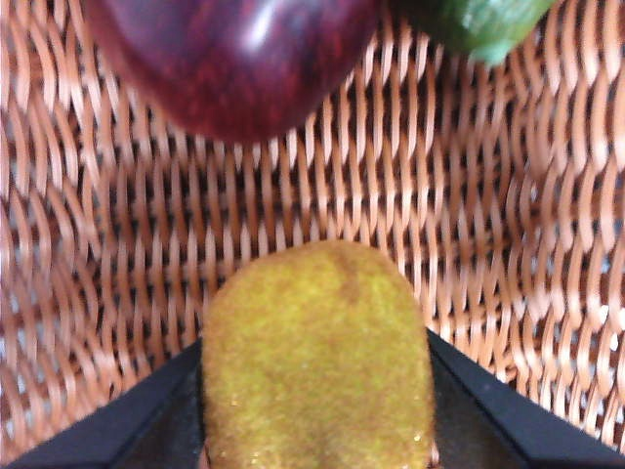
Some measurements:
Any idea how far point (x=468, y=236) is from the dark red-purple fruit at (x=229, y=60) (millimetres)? Roughly 93 millimetres in a straight line.
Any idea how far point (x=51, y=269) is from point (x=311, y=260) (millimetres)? Roughly 80 millimetres in a straight line.
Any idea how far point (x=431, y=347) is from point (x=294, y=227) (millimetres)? Roughly 55 millimetres in a straight line.
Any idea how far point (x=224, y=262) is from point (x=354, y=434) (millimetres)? Roughly 70 millimetres in a straight line.
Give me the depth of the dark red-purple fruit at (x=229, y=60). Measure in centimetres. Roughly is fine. About 8 centimetres.
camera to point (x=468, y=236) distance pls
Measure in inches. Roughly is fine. The depth is 6 inches.
